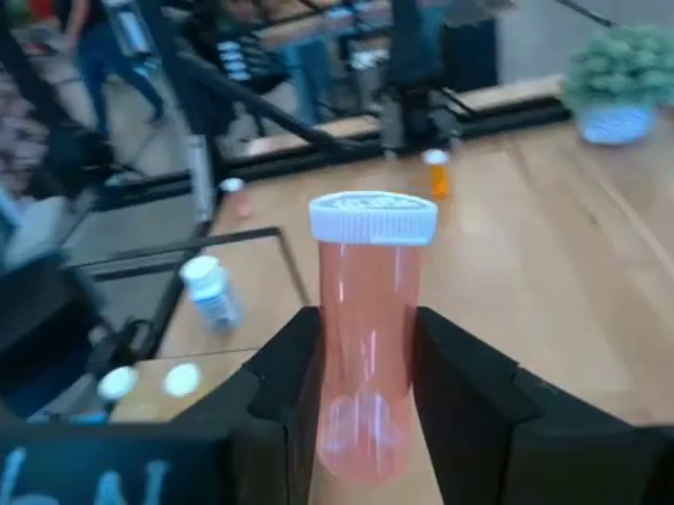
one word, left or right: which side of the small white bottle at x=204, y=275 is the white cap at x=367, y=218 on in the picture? right
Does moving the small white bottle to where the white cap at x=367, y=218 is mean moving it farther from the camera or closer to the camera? closer
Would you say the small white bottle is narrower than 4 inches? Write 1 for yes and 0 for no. 1
